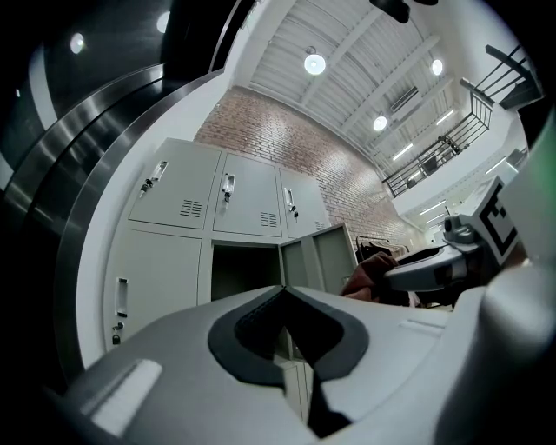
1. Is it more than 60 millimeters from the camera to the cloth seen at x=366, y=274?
Yes.
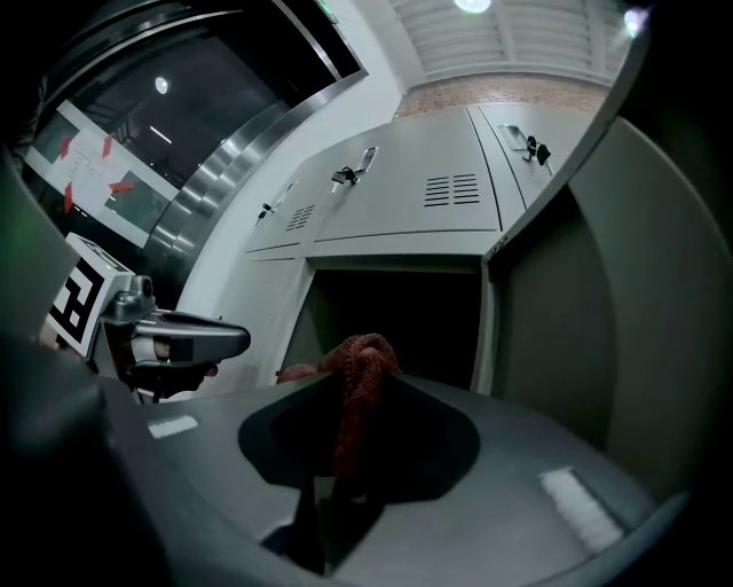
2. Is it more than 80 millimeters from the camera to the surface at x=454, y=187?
Yes.
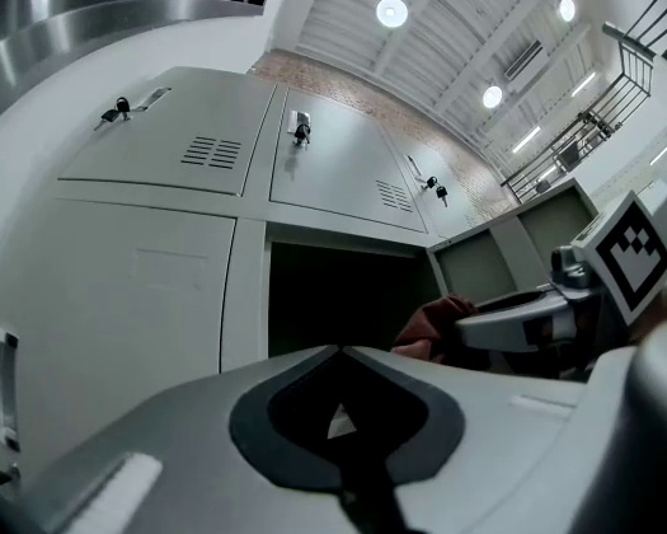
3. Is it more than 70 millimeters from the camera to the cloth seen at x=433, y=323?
Yes.
